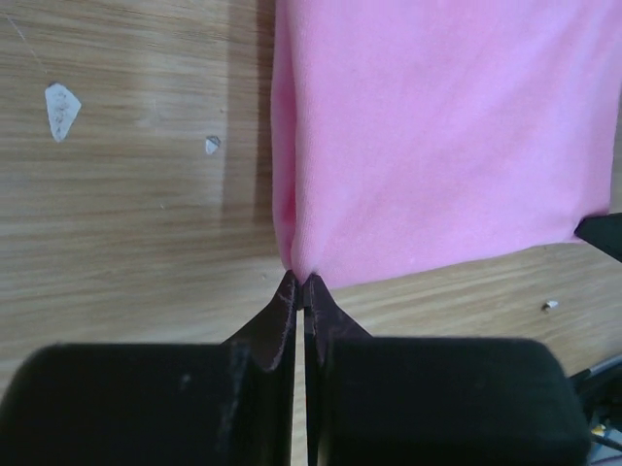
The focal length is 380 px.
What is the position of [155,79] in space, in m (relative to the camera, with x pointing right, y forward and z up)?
(-0.052, 0.126, 0.052)

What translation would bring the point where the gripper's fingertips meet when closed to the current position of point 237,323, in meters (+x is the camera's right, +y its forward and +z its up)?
(-0.030, 0.019, -0.021)

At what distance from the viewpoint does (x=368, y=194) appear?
0.521 ft

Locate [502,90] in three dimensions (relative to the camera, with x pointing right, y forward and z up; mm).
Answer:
(93, 184, 70)

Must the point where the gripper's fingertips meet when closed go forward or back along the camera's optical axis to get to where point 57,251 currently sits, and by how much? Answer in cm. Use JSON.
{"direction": "back", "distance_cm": 2.3}

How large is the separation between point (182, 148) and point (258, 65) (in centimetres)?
4.1

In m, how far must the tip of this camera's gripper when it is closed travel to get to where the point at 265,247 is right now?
0.026

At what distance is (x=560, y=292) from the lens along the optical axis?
1.011ft

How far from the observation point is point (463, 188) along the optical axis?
0.184m

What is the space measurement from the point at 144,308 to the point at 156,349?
0.411ft

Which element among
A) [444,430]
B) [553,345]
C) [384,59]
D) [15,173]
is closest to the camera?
[444,430]

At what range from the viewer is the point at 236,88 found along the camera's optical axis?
0.139 m

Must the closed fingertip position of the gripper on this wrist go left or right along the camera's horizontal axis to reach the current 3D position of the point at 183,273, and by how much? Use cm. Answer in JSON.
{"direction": "left", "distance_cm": 4.7}

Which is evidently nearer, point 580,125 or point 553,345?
point 580,125

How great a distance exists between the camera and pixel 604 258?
33.1cm

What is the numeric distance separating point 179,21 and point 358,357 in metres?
0.130

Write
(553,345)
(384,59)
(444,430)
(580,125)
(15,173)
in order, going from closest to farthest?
(444,430) < (15,173) < (384,59) < (580,125) < (553,345)

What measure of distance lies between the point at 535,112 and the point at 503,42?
43 millimetres

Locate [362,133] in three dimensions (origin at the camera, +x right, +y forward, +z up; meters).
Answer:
(0.020, 0.152, 0.041)

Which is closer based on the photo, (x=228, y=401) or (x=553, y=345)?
(x=228, y=401)

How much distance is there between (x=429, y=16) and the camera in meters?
0.155

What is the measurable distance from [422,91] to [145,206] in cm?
12.1

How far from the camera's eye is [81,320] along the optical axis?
0.136 m

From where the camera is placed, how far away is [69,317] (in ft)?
0.441

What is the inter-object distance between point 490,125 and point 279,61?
11.0cm

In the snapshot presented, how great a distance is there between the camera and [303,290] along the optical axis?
4.92 inches

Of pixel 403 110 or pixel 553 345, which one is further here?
pixel 553 345
